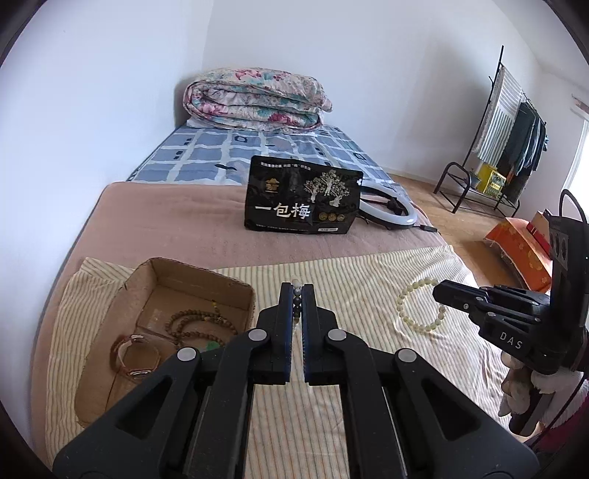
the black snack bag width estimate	14.7 centimeters
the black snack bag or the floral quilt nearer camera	the black snack bag
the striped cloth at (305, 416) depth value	21.3 centimeters
